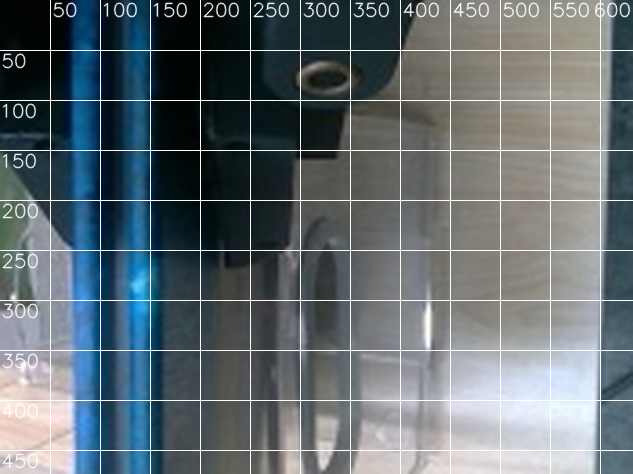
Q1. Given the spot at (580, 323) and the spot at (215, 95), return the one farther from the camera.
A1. It's the spot at (580, 323).

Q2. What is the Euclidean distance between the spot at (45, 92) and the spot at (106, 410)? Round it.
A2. Straight line: 3 cm.

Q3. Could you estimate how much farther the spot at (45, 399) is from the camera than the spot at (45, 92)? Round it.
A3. Approximately 31 cm.

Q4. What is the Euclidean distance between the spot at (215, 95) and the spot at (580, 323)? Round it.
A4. Around 26 cm.

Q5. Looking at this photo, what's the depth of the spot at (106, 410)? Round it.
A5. 7 cm.

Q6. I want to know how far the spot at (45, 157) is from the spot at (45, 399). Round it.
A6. I'd say 34 cm.

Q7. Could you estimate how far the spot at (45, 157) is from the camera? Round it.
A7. Estimated at 8 cm.

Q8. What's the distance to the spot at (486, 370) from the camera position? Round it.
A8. Roughly 33 cm.

